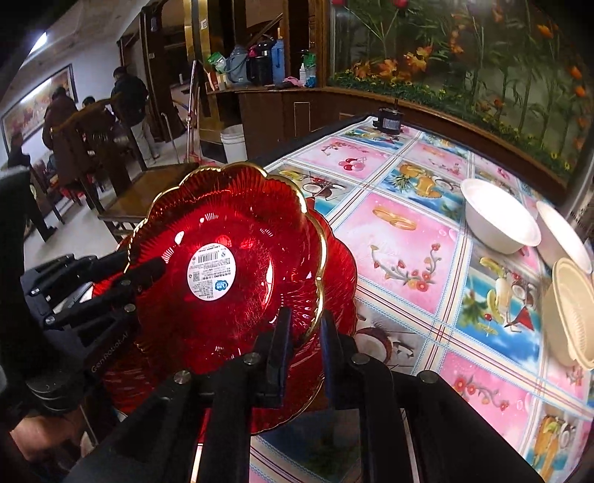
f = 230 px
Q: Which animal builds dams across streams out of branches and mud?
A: The beaver
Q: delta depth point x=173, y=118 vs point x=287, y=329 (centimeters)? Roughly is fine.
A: 251 centimeters farther.
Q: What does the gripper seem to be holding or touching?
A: It seems to be holding a shiny red dish with a gold scalloped rim.
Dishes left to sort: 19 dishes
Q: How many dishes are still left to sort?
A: There are 19 dishes left to sort.
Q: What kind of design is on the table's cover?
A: It has a grid of colourful panels printed with drinks, fruit and flowers.
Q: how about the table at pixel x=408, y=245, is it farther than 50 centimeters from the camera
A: No
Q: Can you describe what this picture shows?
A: A black gripper is in front of shiny red dishes beside a table with a colourful printed cover, in a room with a few people in the background.
